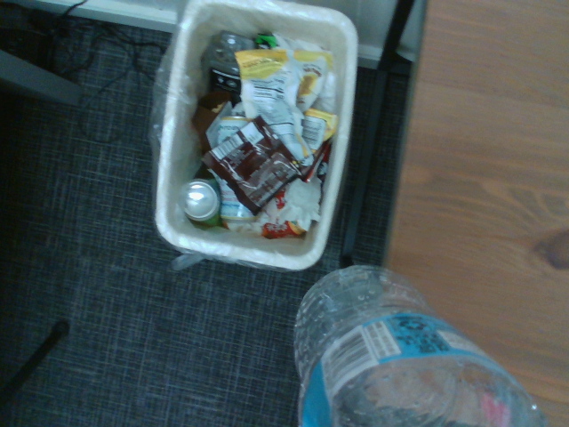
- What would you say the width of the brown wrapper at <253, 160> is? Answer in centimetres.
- The brown wrapper at <253, 160>: about 9.1 cm.
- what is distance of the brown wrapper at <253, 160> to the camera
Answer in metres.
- Approximately 0.712 m.
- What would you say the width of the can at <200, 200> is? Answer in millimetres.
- That'd be about 50 mm.
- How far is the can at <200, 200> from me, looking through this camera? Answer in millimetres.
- It's about 704 mm away.
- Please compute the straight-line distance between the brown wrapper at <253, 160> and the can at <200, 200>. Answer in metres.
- It comes to 0.088 m.
